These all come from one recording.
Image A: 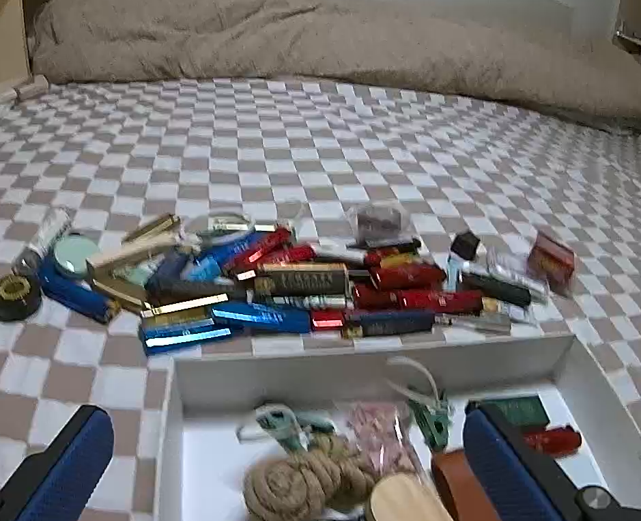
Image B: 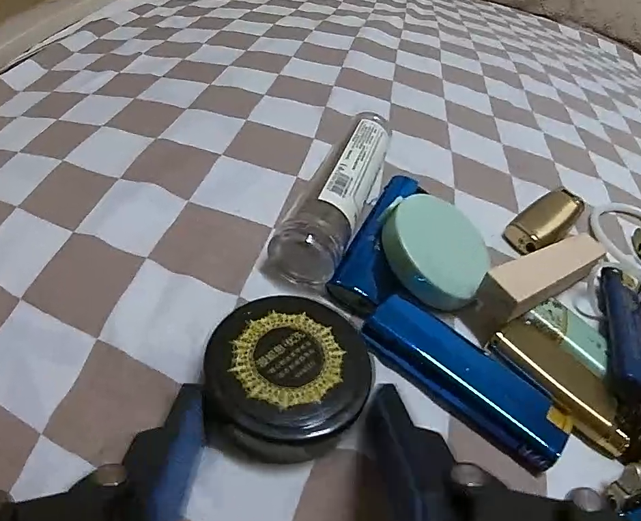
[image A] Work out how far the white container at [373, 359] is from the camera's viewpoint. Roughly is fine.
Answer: 0.26 metres.
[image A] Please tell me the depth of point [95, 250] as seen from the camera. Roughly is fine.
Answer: It's roughly 0.37 metres from the lens.
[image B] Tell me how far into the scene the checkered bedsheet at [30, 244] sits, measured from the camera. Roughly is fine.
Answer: That's 0.14 metres.
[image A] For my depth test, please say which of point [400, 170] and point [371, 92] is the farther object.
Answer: Point [371, 92] is further away.
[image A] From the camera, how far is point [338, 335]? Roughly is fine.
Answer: Point [338, 335] sits about 0.34 metres away.
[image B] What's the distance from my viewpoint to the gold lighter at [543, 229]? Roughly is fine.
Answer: That's 0.19 metres.
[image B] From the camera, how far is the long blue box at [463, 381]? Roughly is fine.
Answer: That's 0.13 metres.
